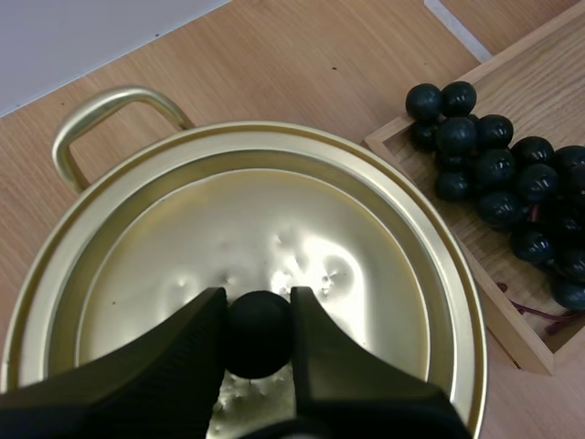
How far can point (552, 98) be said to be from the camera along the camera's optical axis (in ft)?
0.802

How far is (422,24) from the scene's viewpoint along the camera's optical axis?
0.265m

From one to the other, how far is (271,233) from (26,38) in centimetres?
23.9

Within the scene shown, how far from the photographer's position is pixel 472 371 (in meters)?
0.133

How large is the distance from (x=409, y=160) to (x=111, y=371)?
0.199 m

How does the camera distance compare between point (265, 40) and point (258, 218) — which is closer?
point (258, 218)

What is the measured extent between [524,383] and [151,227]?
0.220 m

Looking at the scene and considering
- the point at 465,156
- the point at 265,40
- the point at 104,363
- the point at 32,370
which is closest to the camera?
the point at 104,363

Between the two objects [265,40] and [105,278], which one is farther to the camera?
[265,40]

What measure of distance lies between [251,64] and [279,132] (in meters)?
0.122

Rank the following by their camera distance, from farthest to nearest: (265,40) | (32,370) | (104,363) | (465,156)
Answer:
1. (265,40)
2. (465,156)
3. (32,370)
4. (104,363)

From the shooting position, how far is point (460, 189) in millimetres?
194

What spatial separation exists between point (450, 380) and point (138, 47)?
0.884 feet

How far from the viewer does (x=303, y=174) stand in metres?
0.153

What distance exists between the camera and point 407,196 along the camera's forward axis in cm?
15.0

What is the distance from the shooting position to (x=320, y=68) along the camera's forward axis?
249 mm

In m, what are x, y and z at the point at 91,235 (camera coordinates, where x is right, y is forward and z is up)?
(-0.079, 0.134, -0.006)

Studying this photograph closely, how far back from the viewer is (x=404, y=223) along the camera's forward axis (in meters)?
0.148

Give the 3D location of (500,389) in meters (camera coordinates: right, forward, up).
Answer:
(0.116, 0.202, -0.098)

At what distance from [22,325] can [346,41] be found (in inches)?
9.85

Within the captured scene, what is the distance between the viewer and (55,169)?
0.716ft

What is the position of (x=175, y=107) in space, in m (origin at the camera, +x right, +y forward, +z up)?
(-0.051, 0.146, 0.046)
